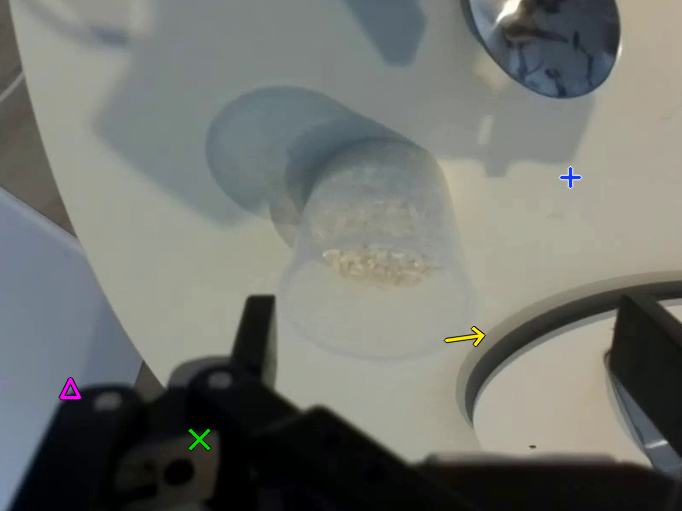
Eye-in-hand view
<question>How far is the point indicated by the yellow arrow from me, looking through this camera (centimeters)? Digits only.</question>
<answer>33.6</answer>
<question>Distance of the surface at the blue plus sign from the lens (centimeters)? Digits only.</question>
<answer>25.7</answer>
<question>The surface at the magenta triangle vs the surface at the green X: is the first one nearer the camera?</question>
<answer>nope</answer>
